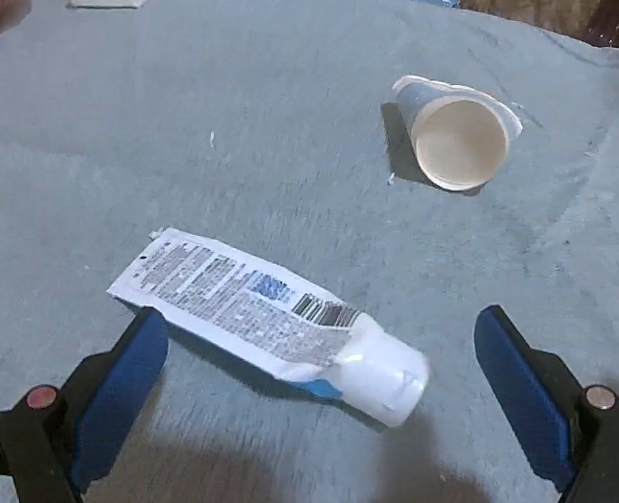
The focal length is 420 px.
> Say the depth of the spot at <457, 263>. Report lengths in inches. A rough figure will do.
roughly 7 in
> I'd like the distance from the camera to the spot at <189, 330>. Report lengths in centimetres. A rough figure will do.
roughly 14 cm
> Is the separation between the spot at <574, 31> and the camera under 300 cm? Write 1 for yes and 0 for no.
1
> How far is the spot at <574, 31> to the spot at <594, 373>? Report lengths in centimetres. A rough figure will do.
roughly 209 cm
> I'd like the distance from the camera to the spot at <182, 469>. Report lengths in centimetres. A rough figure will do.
roughly 12 cm
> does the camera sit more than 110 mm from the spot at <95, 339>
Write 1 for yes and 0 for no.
1
